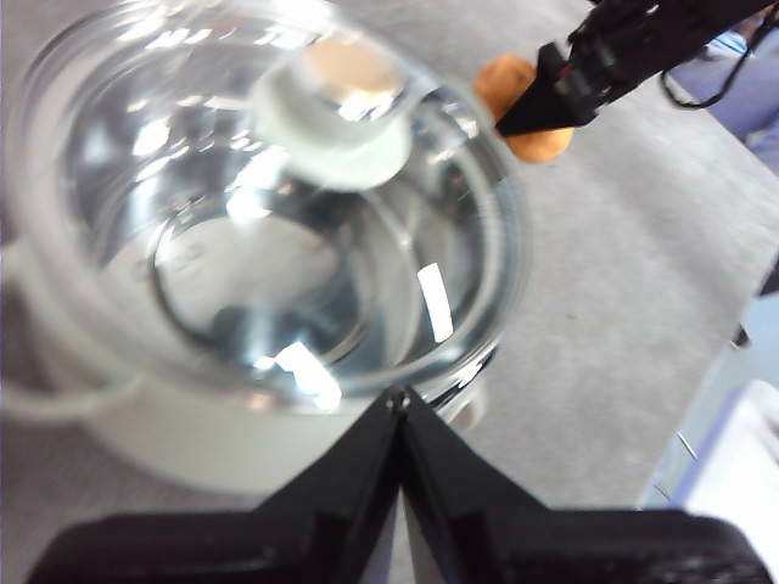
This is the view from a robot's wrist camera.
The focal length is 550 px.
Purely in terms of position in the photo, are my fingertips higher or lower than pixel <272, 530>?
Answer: Higher.
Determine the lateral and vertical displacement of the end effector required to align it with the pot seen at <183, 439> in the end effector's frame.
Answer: 9.0cm to the left / 6.7cm down.
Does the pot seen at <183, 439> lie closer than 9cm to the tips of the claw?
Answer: No.
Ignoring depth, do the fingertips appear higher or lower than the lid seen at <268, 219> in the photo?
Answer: Lower.
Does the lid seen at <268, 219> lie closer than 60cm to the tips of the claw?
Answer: Yes.
